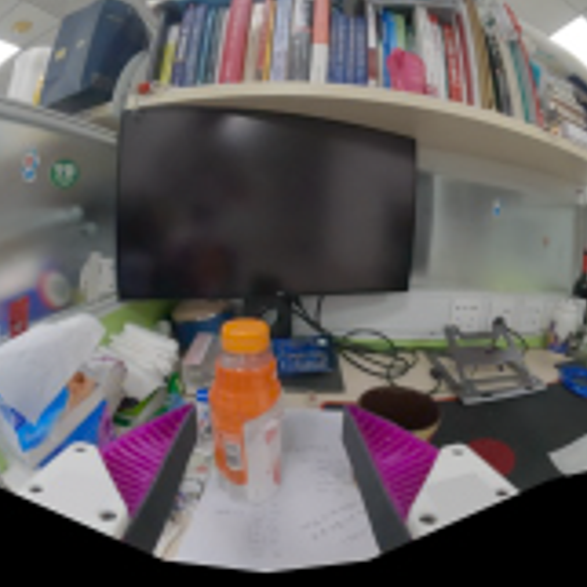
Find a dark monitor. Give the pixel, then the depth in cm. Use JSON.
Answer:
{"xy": [267, 205], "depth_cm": 46.4}

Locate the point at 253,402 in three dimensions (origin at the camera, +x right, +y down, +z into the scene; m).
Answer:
(-0.028, 0.081, 0.224)

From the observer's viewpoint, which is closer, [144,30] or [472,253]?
[144,30]

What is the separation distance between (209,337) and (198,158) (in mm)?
280

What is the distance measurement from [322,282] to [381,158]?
0.23 metres

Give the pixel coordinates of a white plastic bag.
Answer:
(41,388)

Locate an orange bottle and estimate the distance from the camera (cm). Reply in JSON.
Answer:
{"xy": [242, 402], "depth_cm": 22.3}

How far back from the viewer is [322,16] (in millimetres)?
406

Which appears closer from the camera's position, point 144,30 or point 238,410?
point 238,410

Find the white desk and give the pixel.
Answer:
[359, 384]

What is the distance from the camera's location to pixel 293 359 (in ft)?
1.83

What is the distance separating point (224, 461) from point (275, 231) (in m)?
0.33

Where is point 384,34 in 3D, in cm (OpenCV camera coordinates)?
(18.0, -46.6, 41.4)

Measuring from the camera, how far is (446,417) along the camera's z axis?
0.44 metres

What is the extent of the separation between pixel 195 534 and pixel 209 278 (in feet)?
1.15

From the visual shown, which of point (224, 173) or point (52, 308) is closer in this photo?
point (52, 308)

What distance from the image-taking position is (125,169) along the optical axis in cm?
39.4

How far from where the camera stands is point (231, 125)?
16.56 inches

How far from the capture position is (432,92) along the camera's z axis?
432mm

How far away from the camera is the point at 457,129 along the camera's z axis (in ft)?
1.42

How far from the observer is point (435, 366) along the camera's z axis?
595 mm
